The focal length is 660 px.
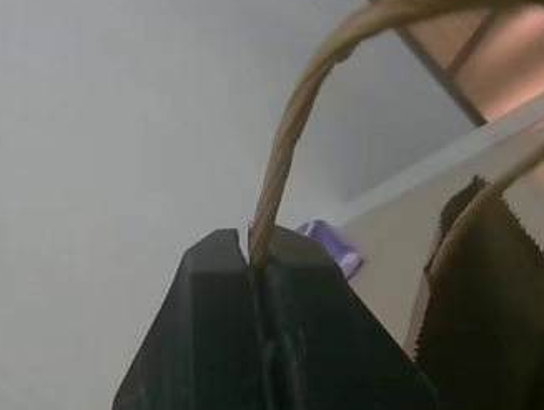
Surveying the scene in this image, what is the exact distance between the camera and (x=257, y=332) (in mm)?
69

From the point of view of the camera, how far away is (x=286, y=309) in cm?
7.1

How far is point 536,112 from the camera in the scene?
2.319 ft

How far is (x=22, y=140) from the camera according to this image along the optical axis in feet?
2.53

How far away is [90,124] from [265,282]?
0.79 meters

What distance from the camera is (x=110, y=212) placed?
31.21 inches

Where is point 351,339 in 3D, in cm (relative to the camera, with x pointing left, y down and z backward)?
(-0.8, 1.4, -6.9)

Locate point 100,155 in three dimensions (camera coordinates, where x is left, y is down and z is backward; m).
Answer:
(0.217, -0.062, -0.812)

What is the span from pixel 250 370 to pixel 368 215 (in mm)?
814

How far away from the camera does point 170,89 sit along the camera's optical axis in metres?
0.91

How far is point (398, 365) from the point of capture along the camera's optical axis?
6.7cm

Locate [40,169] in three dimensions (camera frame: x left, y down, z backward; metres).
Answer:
(0.281, -0.044, -0.770)

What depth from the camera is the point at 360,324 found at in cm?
7.1

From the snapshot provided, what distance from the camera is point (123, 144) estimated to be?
834 millimetres
